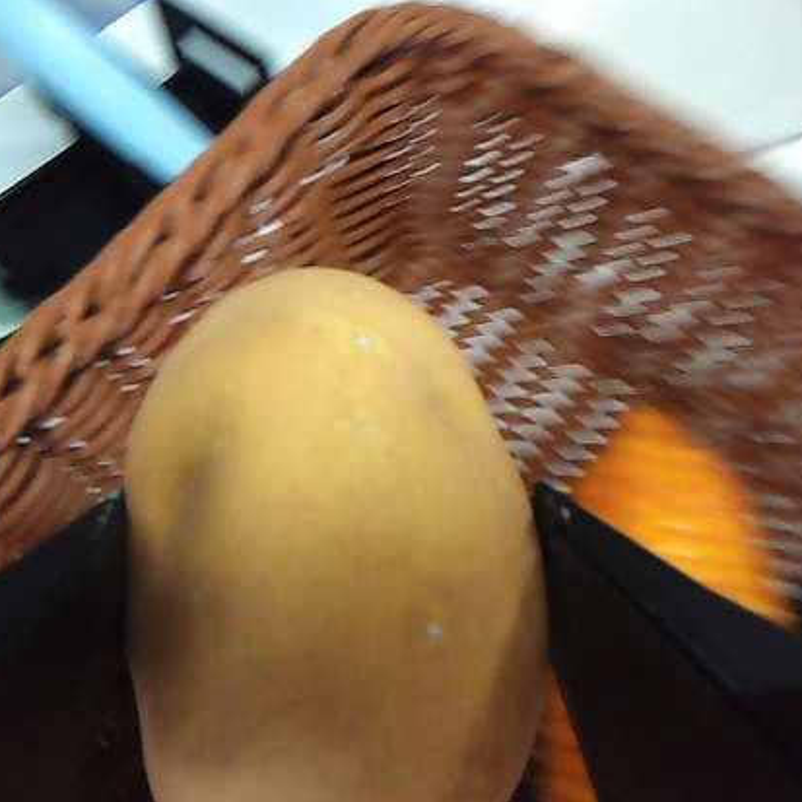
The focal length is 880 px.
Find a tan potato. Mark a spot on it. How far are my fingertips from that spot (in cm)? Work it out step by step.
Where the fingertips would meet: pixel (332, 517), depth ≈ 13.3 cm
Tan potato: pixel (327, 542), depth ≈ 9.9 cm
Forward = object depth − fingertip depth = 9.9 − 13.3 = -3.4 cm
Right of the fingertips ≈ -0.1 cm
Down from the fingertips ≈ -0.4 cm
Distance = √(forward² + right² + down²) = √((-3.4)² + (-0.1)² + (-0.4)²) = 3.4 cm
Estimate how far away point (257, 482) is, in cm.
10.2
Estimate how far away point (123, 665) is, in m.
0.12
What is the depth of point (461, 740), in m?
0.10
